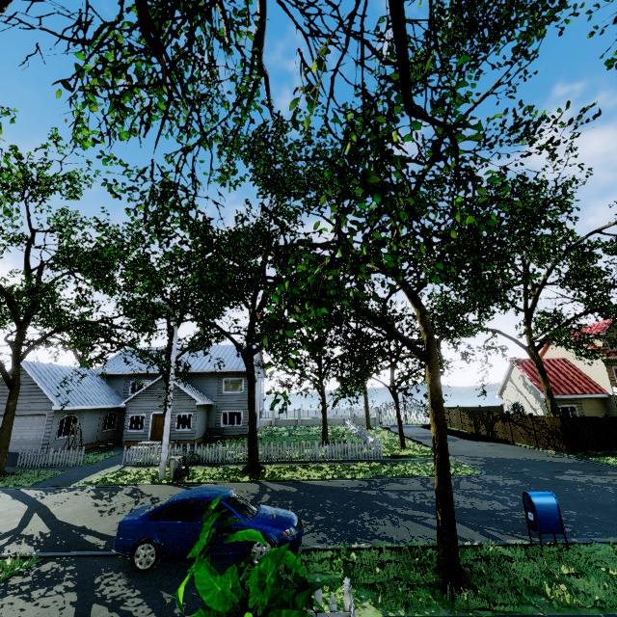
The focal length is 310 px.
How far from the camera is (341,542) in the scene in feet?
28.0

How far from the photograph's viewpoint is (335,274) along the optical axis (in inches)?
105

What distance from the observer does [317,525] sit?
962 centimetres

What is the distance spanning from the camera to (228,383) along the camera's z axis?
98.1 feet

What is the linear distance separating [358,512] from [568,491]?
29.0 feet

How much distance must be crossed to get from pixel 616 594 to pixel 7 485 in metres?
22.8

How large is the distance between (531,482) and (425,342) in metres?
11.1

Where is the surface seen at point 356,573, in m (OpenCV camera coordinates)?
(1.05, 5.82, 6.78)

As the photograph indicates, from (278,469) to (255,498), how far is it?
4818 mm

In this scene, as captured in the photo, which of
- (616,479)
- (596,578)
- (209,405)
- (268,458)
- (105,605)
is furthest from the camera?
(209,405)

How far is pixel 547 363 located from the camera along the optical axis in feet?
94.7

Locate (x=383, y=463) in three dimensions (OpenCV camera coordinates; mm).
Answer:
(4340, 8989, 17922)

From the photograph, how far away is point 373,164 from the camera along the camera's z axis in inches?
126

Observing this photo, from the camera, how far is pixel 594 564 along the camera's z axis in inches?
273

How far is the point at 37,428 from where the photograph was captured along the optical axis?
21422mm

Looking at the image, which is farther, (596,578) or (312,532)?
(312,532)

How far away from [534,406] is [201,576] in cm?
3236

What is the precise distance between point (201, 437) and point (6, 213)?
24.5 metres

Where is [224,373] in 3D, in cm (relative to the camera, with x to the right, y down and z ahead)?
(-823, 635, 3011)

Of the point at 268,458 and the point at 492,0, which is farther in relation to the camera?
the point at 268,458

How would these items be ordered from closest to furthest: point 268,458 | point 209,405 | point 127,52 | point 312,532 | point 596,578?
point 127,52 < point 596,578 < point 312,532 < point 268,458 < point 209,405

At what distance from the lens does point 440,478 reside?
6914 mm
